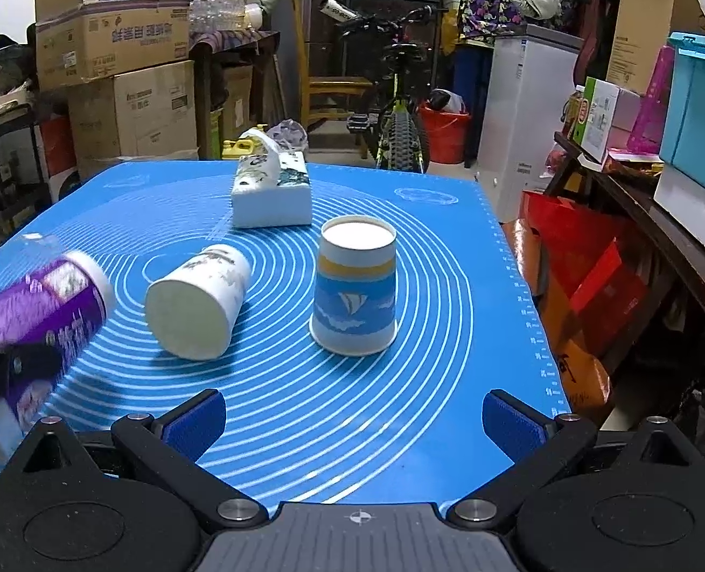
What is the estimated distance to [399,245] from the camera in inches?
16.98

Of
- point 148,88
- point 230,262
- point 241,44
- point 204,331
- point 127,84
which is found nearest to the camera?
point 204,331

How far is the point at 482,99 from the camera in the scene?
1.904 metres

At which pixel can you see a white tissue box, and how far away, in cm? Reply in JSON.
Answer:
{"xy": [271, 191], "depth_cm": 42.4}

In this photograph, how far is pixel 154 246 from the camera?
0.409 meters

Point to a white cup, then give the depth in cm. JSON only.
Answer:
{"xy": [197, 302], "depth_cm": 25.0}

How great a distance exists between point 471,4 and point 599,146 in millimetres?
1360

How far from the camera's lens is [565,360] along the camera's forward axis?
2.088ft

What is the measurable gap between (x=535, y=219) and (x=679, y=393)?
0.629 m

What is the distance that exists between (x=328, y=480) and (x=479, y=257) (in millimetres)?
295

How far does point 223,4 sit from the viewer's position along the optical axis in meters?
1.163

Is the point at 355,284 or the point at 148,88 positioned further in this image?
the point at 148,88

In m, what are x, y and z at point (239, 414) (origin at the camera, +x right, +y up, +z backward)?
(-0.072, -0.081, -0.239)

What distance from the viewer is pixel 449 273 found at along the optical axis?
0.388 m

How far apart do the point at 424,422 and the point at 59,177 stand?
1.347 m

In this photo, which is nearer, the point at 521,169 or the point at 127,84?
the point at 127,84

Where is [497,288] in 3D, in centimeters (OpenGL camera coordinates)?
(14.0, -0.2, -37.3)

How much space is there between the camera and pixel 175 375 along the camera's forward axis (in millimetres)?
262

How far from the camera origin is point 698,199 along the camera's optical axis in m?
0.492

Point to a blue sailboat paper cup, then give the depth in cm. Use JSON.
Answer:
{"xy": [355, 288], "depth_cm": 26.5}
